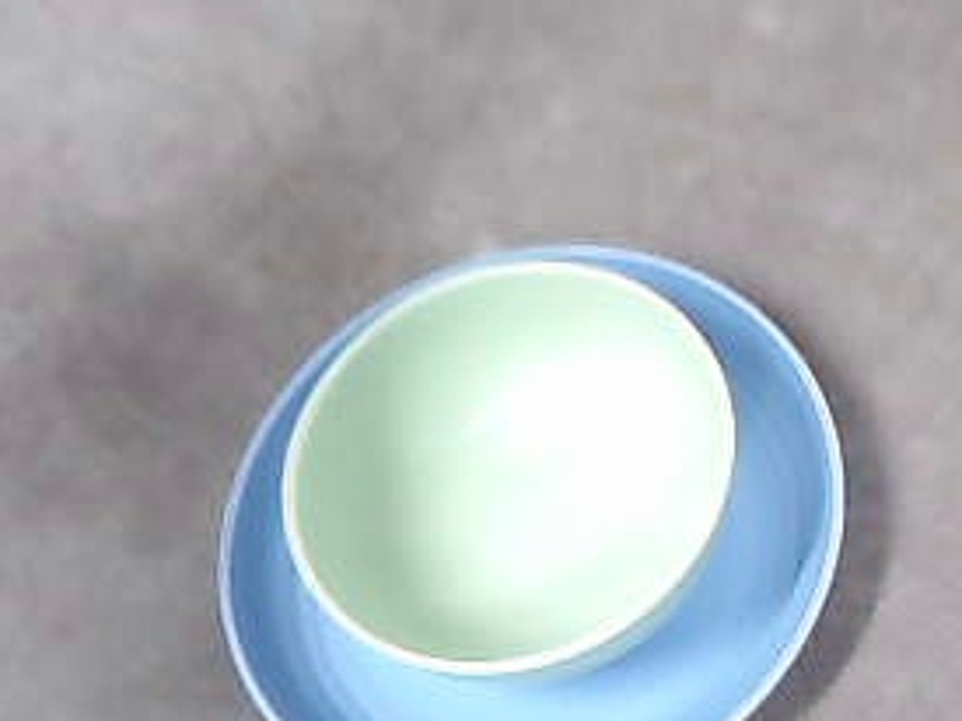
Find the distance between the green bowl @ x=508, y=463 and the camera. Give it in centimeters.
51.4cm

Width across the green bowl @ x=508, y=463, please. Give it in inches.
5.3in

